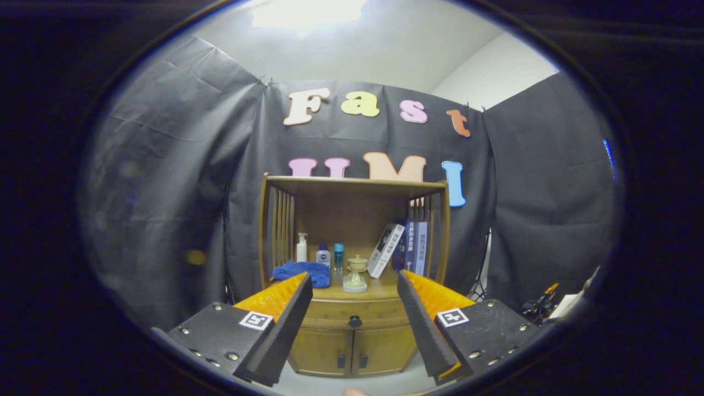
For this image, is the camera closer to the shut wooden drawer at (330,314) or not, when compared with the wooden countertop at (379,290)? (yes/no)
Yes
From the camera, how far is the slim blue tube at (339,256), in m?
It's roughly 0.719m from the lens.
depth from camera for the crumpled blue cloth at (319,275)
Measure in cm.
Depth: 51.3cm.
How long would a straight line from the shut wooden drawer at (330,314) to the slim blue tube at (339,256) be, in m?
About 0.317m.
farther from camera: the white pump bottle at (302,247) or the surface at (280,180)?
I'd go with the white pump bottle at (302,247).
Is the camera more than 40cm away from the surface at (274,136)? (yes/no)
Yes
